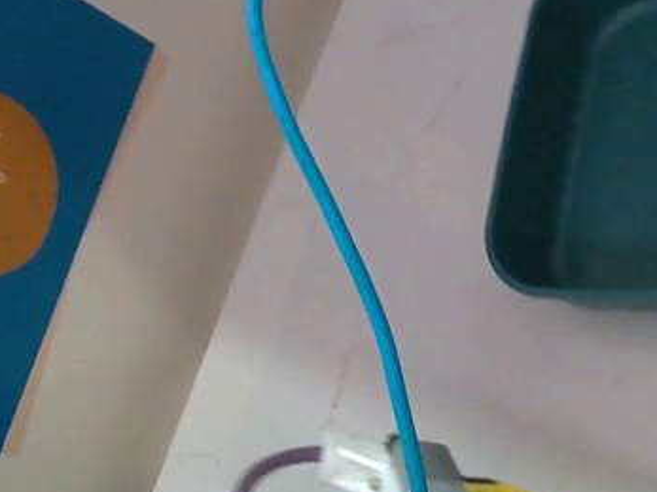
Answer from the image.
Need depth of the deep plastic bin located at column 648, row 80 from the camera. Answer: 48.7 cm
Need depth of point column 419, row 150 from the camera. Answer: 62.8 cm
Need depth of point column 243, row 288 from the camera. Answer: 73.8 cm
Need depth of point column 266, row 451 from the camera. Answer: 63.5 cm
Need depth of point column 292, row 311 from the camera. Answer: 67.4 cm
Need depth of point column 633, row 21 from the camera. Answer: 51.0 cm
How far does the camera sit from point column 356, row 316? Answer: 61.3 cm
